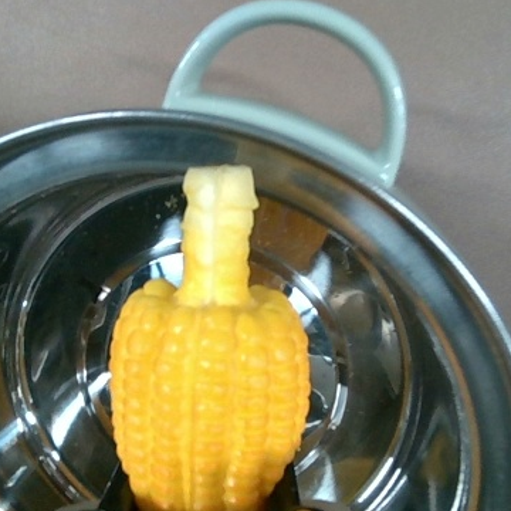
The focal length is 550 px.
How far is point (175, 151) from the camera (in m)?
0.154
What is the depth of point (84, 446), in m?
0.249
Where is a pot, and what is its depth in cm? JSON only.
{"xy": [466, 354], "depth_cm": 15.9}
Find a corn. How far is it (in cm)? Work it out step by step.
Location: (207, 391)
Opposite edges: (111, 387), (310, 387)
Size in pixels = 310 − 111 = 199 px
Real size ≈ 4.7 cm
Depth = focal length × real size / size in pixels = 550 × 4.7 / 199 = 13.0 cm
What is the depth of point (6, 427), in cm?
23.1
